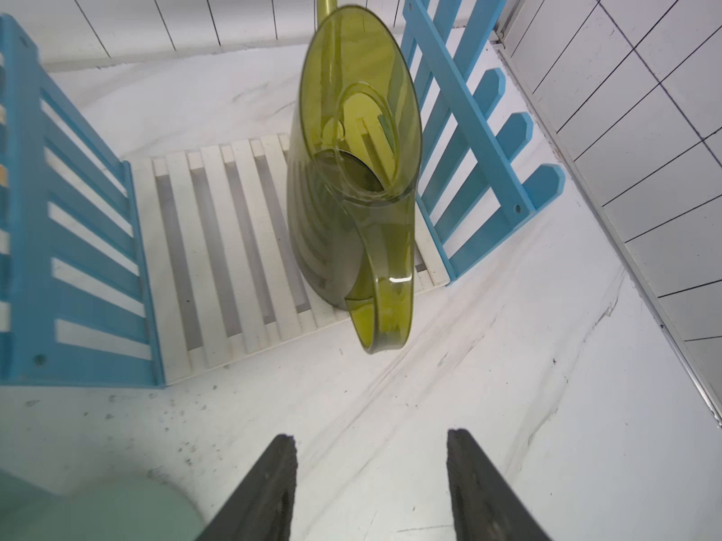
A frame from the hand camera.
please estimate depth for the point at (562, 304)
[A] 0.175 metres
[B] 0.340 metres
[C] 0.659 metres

B

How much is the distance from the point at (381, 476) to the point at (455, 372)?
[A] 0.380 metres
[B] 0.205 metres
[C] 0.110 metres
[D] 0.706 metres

C

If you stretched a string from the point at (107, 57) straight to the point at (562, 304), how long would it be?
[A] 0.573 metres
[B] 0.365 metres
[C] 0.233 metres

A

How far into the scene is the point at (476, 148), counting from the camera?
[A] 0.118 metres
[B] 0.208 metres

B

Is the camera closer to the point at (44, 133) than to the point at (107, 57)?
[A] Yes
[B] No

A

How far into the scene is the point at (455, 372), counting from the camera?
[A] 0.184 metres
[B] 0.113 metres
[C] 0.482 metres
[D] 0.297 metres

D

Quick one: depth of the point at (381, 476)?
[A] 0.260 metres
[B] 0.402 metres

A

